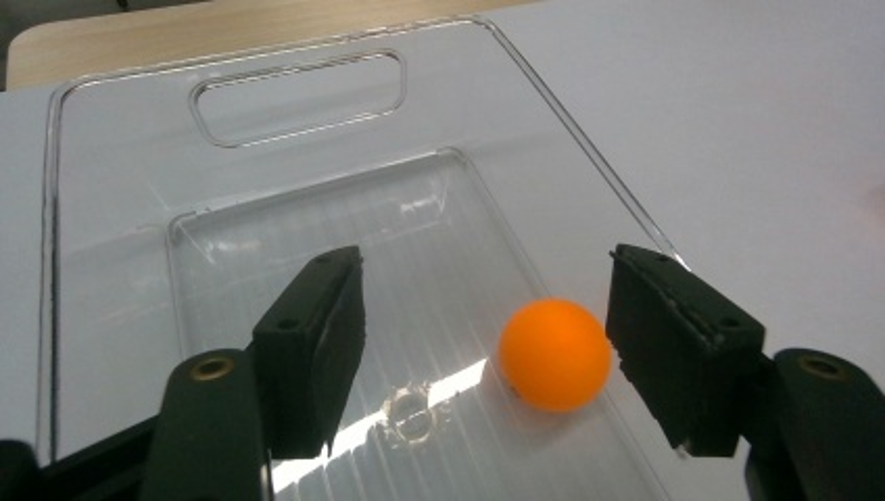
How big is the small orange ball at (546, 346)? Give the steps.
Actual size ≈ 4.0 cm
Edge pixels: (514, 314), (595, 395)
Apparent size = √((595 - 514)² + (395 - 314)²) = 115 px
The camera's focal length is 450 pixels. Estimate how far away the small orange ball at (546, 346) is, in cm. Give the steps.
Depth = focal length · actual size / apparent size = 450 · 4.0 / 115 = 15.7 cm
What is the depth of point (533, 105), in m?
0.27
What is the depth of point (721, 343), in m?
0.07
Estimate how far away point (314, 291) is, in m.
0.08
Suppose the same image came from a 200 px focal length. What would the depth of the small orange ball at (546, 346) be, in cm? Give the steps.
Depth = focal length · actual size / apparent size = 200 · 4.0 / 115 = 7.0 cm
